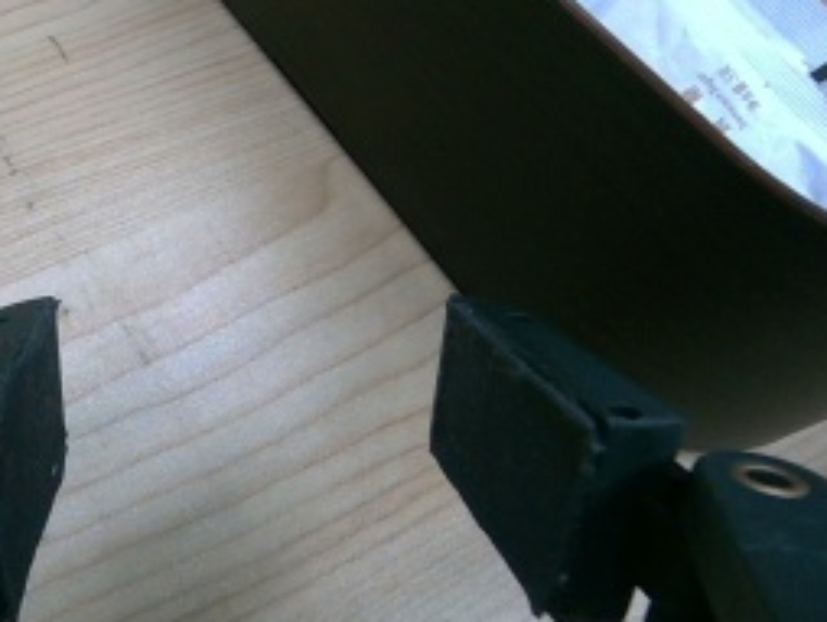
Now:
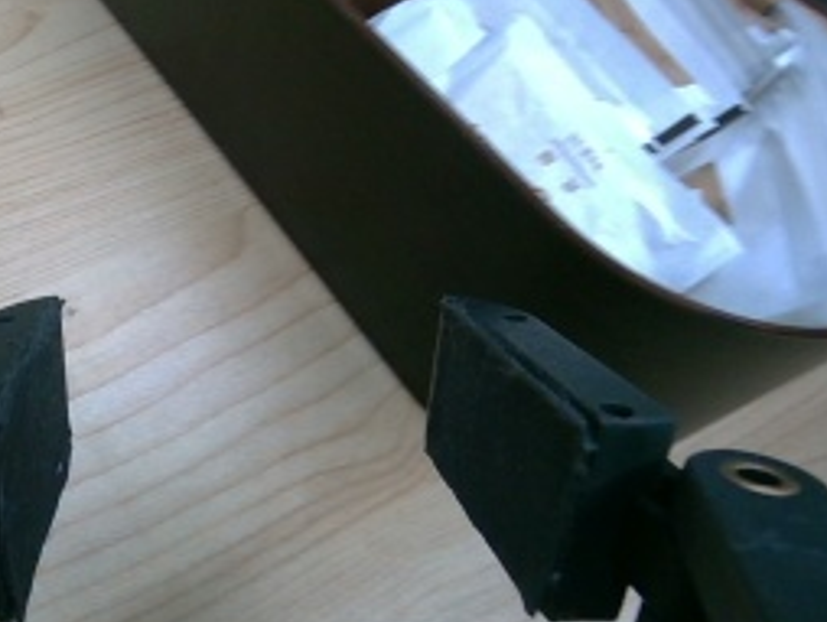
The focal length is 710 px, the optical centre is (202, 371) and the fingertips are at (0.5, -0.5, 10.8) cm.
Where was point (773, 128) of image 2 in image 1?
out of view
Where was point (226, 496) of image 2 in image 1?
[319, 469]
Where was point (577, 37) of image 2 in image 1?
out of view
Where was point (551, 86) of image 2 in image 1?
[698, 13]
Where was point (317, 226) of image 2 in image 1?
[415, 176]
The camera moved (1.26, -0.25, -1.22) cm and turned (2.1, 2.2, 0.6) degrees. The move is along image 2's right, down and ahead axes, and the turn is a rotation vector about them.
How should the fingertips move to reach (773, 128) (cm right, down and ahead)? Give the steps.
In image 1: out of view, so can't triangulate
Estimated depth: about 14.5 cm
Right of the camera = (x - centre x) * depth / focal length = (773 - 202) * 14.5 / 710 = 11.7 cm
Down from the camera = (y - centre y) * depth / focal length = (128 - 371) * 14.5 / 710 = -5.0 cm
Offset = (right, down, depth) - fingertips = (11.7, -5.0, 14.5) - (0.5, -0.5, 10.8) = (11.2, -4.5, 3.7) cm
Between the fingers? no
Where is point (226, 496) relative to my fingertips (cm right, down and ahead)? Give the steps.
In image 1: (319, 469)
Lens distortion: small
With the camera's turn undone = (319, 469) rotated by (-2.1, -2.2, -0.6) degrees = (293, 494)
Disparity in x = 293 - 226 = 67 px
Pixels from centre = 293 - 202 = 91 px
Depth = (focal length * move right - pixels from centre * move ahead) / disparity = (710 * 1.26 - 91 * (-1.22)) / 67 = (894.6 - (-111.02)) / 67 = 1005.62 / 67 = 15.0 cm
Right of the camera = (x - centre x) * depth / focal length = (226 - 202) * 15.0 / 710 = 0.5 cm
Down from the camera = (y - centre y) * depth / focal length = (496 - 371) * 15.0 / 710 = 2.6 cm
Offset = (right, down, depth) - fingertips = (0.5, 2.6, 15.0) - (0.5, -0.5, 10.8) = (0.0, 3.1, 4.2) cm
Between the fingers? no
